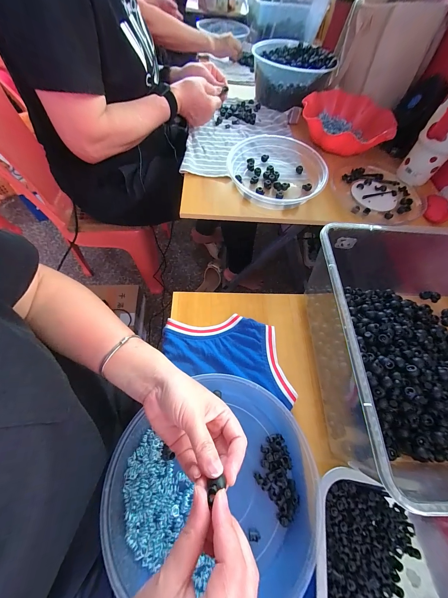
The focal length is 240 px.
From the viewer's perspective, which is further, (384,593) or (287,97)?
(287,97)

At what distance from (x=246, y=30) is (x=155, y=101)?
1468mm

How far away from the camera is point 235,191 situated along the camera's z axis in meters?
0.522

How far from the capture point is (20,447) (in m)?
0.158

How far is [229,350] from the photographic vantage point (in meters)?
0.370

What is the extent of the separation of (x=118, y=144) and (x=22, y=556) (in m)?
0.574

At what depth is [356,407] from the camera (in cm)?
33.1

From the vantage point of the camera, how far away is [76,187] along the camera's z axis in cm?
59.2

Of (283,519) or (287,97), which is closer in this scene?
(283,519)

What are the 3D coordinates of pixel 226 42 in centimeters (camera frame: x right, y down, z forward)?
(1.0, -117.2, 107.7)

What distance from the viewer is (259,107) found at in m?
0.729

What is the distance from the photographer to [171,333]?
375 millimetres

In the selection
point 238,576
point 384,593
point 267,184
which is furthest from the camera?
point 267,184

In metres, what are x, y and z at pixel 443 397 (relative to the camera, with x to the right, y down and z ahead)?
(0.305, 0.136, 0.327)

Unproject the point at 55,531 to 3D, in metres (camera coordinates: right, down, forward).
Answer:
(-0.122, 0.169, 0.171)

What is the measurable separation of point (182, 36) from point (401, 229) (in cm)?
116.9

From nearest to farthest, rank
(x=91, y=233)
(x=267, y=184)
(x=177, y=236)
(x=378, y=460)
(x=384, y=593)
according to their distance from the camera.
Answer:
(x=378, y=460)
(x=384, y=593)
(x=267, y=184)
(x=91, y=233)
(x=177, y=236)

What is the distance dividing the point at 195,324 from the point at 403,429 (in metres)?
0.329

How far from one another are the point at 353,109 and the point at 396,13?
23.6 cm

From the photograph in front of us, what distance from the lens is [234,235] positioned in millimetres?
1062

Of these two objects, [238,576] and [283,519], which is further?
[283,519]

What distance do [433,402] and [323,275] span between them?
0.228 metres

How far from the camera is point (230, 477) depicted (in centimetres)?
20.0
